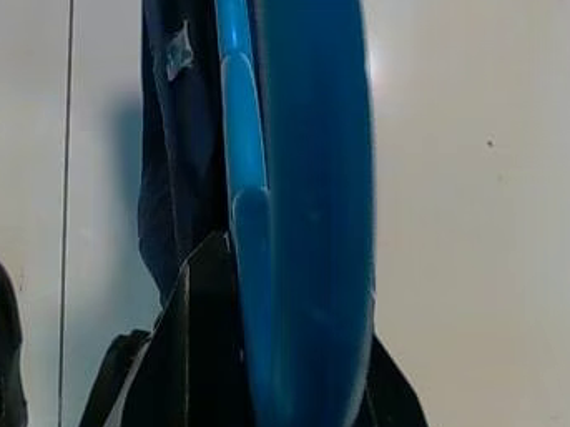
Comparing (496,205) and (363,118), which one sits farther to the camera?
(496,205)

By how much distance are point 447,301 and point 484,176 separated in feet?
0.426

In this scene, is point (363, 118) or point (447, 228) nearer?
point (363, 118)

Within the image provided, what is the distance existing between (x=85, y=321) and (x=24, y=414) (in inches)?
4.51

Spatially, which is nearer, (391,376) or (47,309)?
(391,376)

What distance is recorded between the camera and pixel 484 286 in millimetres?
706

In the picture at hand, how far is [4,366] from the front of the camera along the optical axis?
0.652 m

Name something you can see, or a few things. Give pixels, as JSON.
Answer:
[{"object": "dark navy garment", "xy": [173, 70]}, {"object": "blue hanger", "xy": [301, 103]}]

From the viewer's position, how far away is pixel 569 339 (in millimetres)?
718

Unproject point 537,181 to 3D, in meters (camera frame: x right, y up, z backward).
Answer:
(0.248, 0.034, -0.700)

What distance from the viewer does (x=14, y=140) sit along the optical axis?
2.121 feet

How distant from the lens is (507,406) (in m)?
0.718

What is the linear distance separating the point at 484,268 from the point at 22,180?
1.561ft

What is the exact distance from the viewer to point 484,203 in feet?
2.292

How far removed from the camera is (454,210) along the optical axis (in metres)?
0.697

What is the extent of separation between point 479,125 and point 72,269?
436mm

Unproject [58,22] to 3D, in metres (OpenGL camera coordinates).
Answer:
(-0.230, 0.195, -0.643)

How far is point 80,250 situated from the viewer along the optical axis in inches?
26.31
